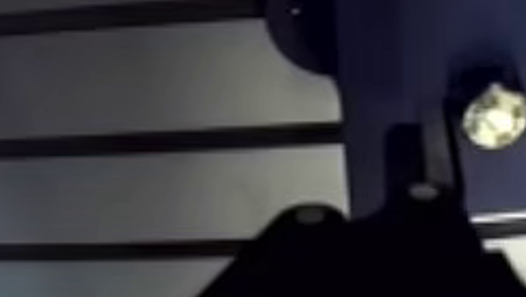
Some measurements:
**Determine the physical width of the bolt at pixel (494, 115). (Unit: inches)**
0.7 in.

